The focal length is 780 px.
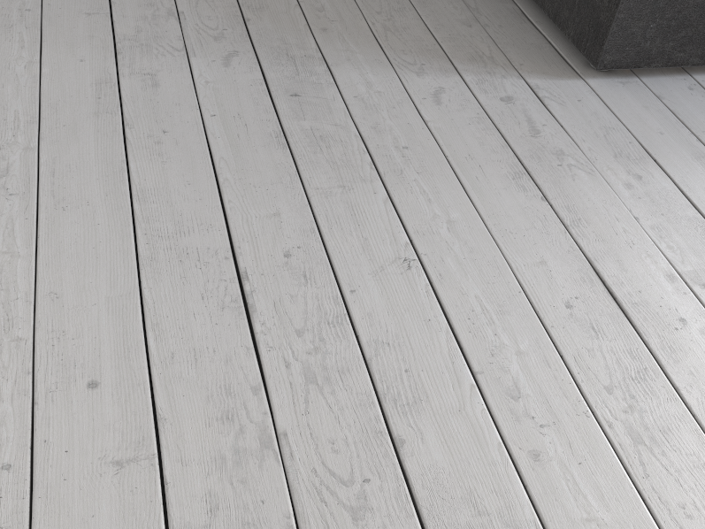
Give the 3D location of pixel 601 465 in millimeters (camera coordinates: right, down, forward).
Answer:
(388, 314, 1222)

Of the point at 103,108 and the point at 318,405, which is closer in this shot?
the point at 318,405

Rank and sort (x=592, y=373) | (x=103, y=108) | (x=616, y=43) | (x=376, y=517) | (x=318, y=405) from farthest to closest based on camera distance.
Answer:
(x=616, y=43), (x=103, y=108), (x=592, y=373), (x=318, y=405), (x=376, y=517)

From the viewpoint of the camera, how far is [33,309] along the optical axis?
1.32 m

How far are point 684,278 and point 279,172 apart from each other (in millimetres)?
858

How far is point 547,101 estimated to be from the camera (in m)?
2.02

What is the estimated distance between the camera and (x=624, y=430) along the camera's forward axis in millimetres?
1278

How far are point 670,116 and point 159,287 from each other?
55.4 inches

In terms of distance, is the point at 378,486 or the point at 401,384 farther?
the point at 401,384

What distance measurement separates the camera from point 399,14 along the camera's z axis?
2284mm

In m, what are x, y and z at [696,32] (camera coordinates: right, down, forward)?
(0.93, -0.63, 2.09)

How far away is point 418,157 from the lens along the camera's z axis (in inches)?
69.7

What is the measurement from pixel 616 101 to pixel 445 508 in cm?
133

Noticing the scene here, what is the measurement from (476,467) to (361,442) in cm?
18

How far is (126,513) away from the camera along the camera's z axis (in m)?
1.08

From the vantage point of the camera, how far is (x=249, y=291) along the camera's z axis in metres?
1.41

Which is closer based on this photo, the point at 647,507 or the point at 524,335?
the point at 647,507

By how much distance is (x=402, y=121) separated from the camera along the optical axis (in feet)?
6.14

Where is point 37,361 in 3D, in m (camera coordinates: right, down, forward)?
(-0.50, 0.15, 1.25)

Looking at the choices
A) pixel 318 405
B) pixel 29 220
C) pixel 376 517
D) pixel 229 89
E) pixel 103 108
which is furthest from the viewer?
pixel 229 89

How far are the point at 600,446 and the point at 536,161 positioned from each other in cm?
77

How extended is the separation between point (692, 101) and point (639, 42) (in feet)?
0.73

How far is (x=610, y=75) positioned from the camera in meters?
2.16
